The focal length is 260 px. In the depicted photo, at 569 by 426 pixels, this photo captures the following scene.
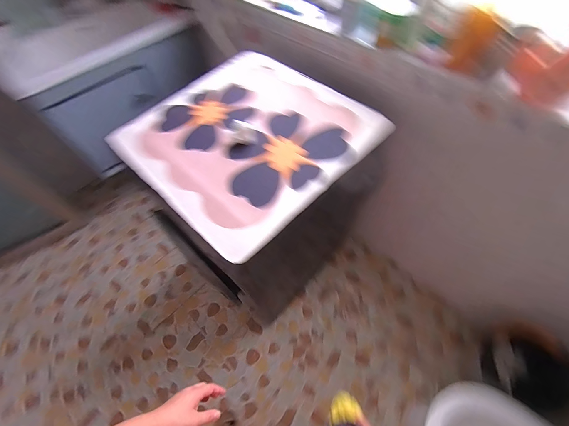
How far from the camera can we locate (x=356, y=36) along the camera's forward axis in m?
0.808

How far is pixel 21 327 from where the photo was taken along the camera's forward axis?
1.364 m

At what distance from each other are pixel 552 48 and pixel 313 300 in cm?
117.6

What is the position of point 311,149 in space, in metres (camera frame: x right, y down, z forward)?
(0.075, -0.177, 0.724)

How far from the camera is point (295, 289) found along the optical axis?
4.189ft

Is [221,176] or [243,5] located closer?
[221,176]

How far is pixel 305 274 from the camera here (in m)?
1.275

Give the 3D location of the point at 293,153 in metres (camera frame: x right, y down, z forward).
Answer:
(0.023, -0.160, 0.703)

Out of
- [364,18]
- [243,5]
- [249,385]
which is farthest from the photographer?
[249,385]

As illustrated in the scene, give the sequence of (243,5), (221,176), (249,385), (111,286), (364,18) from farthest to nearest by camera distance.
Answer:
(111,286) > (249,385) > (243,5) > (364,18) > (221,176)

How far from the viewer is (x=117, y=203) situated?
6.033 feet

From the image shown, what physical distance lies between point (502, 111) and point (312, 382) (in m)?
1.204

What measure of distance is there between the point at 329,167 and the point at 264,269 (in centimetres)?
66.0

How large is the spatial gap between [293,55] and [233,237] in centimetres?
82.2

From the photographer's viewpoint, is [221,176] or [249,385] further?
[249,385]

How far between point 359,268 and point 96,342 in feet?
4.527

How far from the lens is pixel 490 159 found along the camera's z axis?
0.864 meters

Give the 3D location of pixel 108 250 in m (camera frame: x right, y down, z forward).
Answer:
(-1.049, 0.227, 1.561)

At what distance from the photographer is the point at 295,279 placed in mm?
1251

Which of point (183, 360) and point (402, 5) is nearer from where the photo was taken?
point (402, 5)

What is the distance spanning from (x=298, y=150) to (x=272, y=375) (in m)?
1.028

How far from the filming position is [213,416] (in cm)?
49.1

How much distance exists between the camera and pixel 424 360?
3.939ft
